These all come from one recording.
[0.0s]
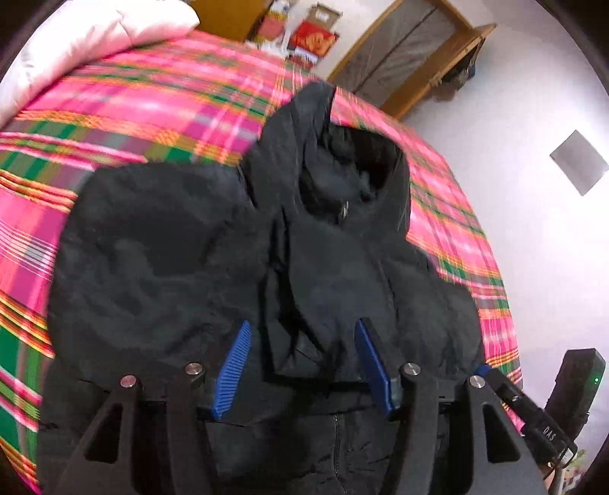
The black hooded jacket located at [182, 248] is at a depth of 14.1 cm.
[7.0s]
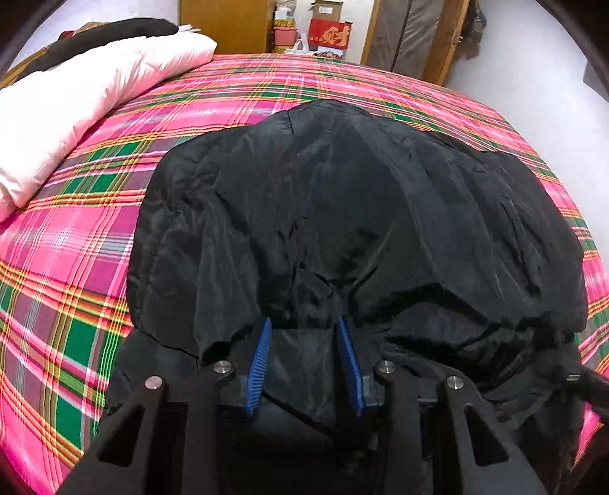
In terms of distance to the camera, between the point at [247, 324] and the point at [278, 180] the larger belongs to the point at [278, 180].
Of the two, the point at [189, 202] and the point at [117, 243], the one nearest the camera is the point at [189, 202].
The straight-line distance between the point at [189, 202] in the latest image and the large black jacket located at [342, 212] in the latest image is 9.5 cm.
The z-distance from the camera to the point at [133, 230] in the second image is 18.5 cm.
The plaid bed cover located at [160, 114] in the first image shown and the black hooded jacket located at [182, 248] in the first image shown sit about 27.0 cm from each other.
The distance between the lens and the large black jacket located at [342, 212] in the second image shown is 12.9 cm.
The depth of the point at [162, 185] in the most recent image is 14.0 cm.
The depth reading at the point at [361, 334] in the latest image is 9.6 cm.
